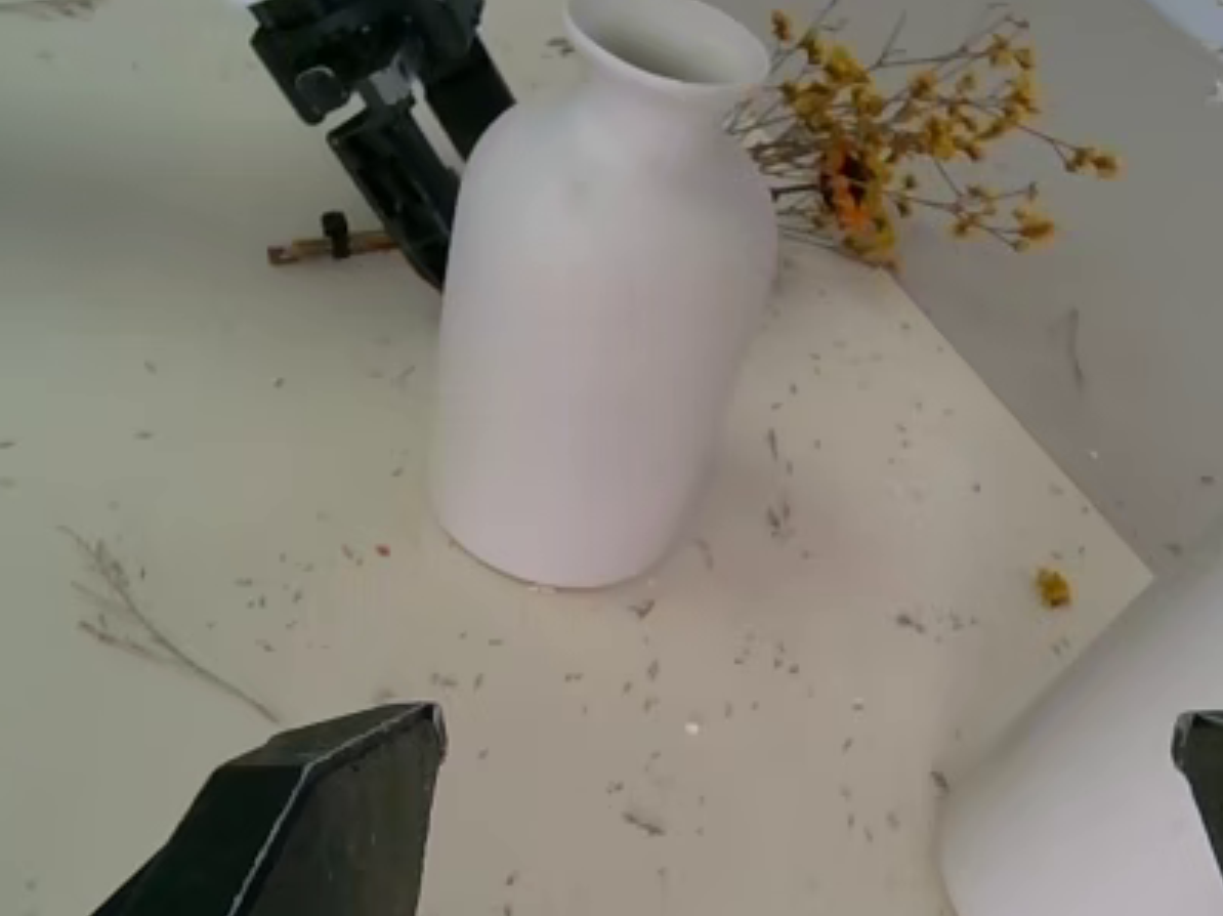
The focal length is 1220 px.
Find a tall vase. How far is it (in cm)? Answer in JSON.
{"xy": [616, 222], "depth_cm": 25.9}
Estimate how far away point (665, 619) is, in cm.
34.1
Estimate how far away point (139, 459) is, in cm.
32.4
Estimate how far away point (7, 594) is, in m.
0.286
